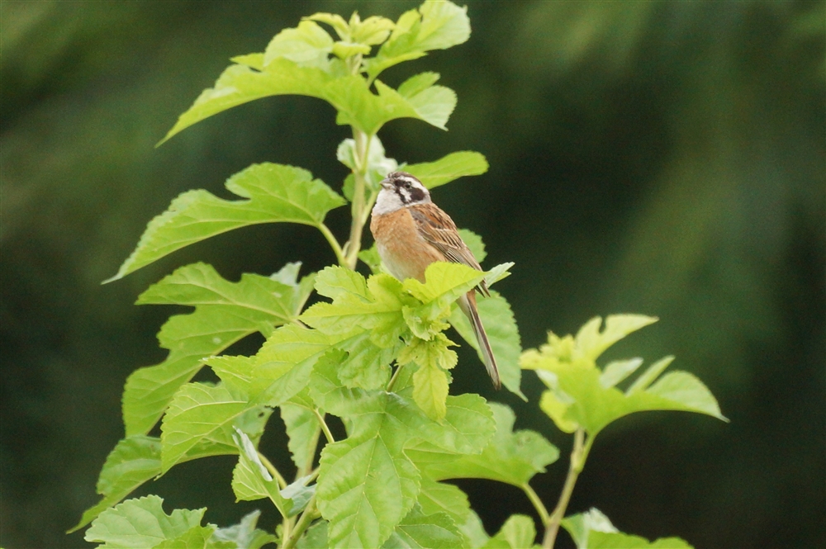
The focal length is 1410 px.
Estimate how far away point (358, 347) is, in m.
0.676
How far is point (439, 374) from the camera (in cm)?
67.4
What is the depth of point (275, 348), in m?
0.676
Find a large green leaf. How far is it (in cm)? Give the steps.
Location: (317, 87)
Endpoints: (206, 89), (453, 101)
Size in pixels = sqrt((453 - 206)^2 + (101 - 89)^2) = 247 px
Physical size ≈ 14.6 cm
Distance from the camera = focal length * physical size / size in pixels = 1410 * 14.6 / 247 = 83.3 cm
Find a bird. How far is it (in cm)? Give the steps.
Location: (424, 246)
Endpoints: (382, 180), (500, 385)
Size in pixels = sqrt((500 - 382)^2 + (385 - 180)^2) = 237 px
Physical size ≈ 16.8 cm
Distance from the camera = focal length * physical size / size in pixels = 1410 * 16.8 / 237 = 99.9 cm
